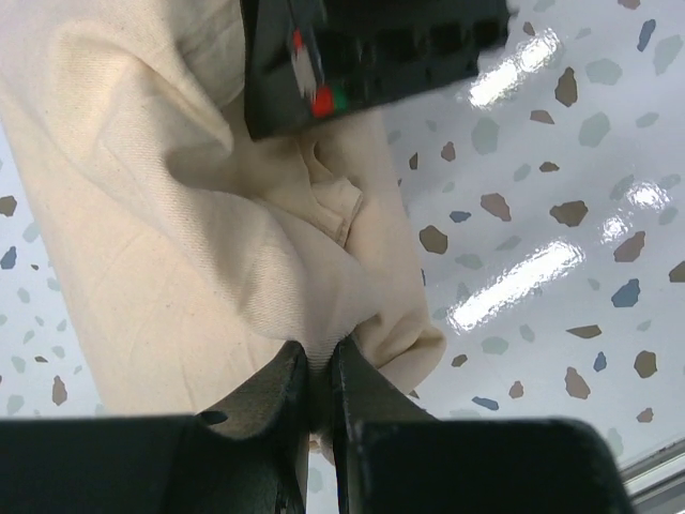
viewer distance to the surface at [185, 126] = 0.134 m.
more distant of the surface at [541, 464] / the surface at [145, 104] = The surface at [145, 104].
the surface at [193, 140] depth value = 0.135 m.
the surface at [103, 49] camera range = 0.141 m.
the surface at [289, 322] depth estimate = 0.123 m.
measured depth of the surface at [36, 317] = 0.300 m.
